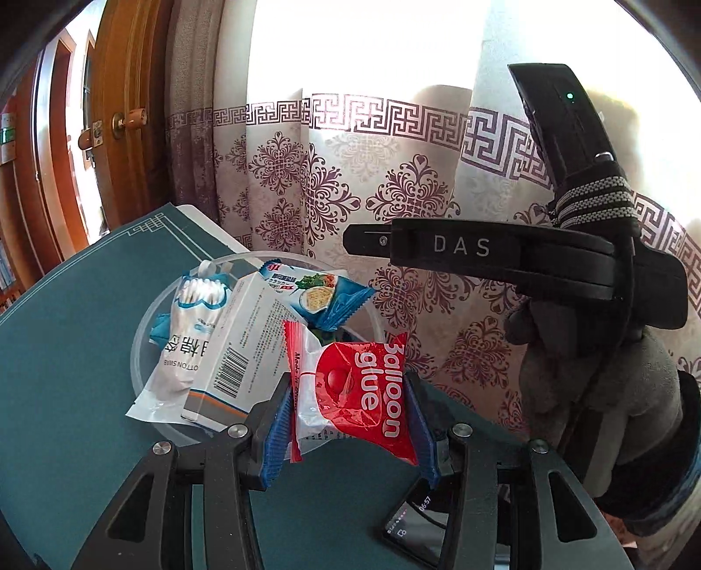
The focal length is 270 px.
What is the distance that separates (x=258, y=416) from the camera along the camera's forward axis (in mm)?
84

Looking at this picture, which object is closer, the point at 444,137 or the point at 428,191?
the point at 444,137

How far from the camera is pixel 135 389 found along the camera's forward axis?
0.501 feet

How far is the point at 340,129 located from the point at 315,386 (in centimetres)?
29.4

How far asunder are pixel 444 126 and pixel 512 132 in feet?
0.510

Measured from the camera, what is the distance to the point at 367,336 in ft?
0.784

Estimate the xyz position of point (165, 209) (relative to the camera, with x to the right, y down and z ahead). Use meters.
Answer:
(-0.385, -0.204, 0.432)

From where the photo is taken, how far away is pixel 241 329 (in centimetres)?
15.4

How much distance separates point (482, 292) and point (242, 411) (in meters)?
0.296

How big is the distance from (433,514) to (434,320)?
0.616ft

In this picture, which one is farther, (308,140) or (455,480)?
(308,140)

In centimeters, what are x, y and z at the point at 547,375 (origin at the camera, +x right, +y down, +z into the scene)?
(9.2, 3.2, 10.1)

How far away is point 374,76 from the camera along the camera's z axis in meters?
0.233

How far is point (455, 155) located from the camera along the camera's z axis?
274 mm

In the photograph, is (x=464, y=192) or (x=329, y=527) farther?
(x=464, y=192)

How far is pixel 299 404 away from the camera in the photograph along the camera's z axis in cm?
10.0

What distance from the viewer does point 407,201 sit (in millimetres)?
356

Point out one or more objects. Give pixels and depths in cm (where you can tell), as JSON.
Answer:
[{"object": "clear plastic bowl", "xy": [143, 338]}, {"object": "cotton swab bag", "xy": [189, 325], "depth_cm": 16.2}, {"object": "phone", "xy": [416, 526], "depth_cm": 13.6}, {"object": "blue cracker packet", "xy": [313, 292], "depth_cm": 21.7}, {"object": "barcode", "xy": [231, 372], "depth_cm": 14.0}]
